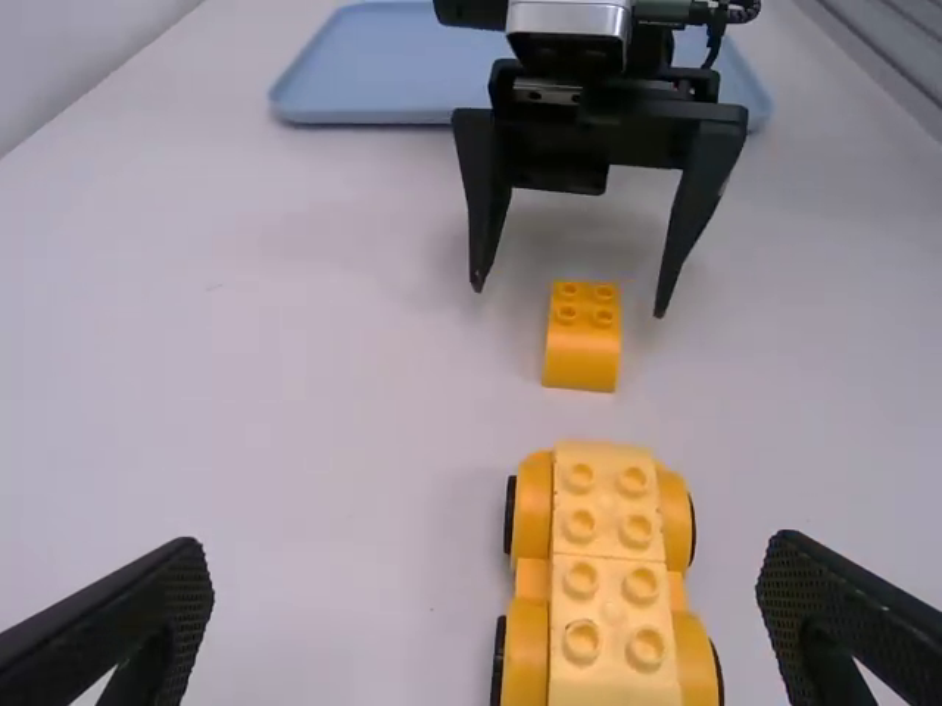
Q: The distance from the gripper fingertips to the block is what (millimeters)?
A: Roughly 161 mm
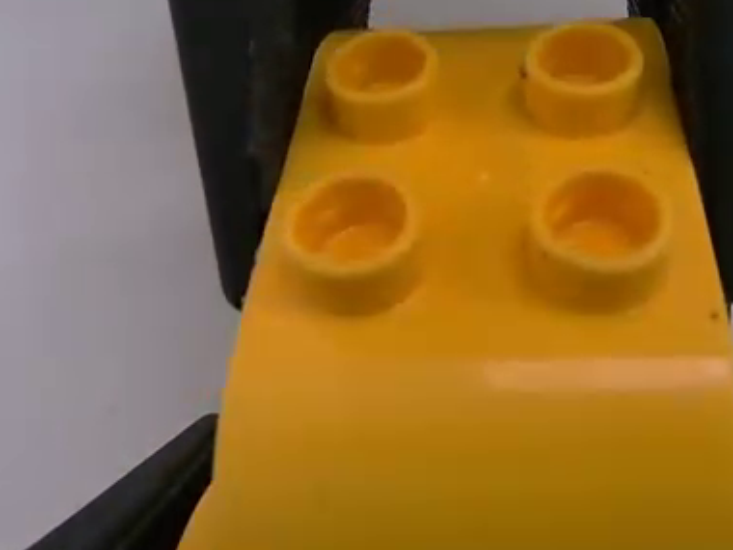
Q: The distance from the gripper fingertips to the yellow taxi seen at (488,483) is what (millimeters)?
A: Roughly 50 mm
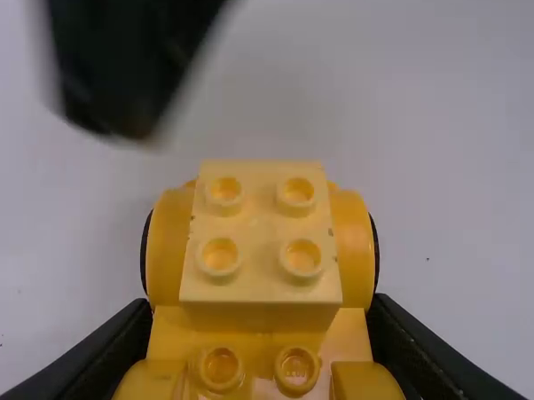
Q: The distance from the gripper fingertips to the pale yellow block seen at (259,241) is what (millimeters)?
A: Roughly 35 mm
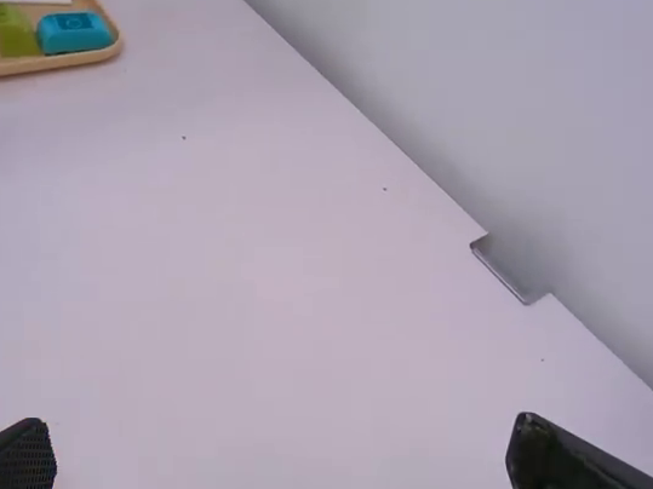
Q: The distance from the gripper fingertips to the green block is what (millimeters)?
A: Roughly 449 mm
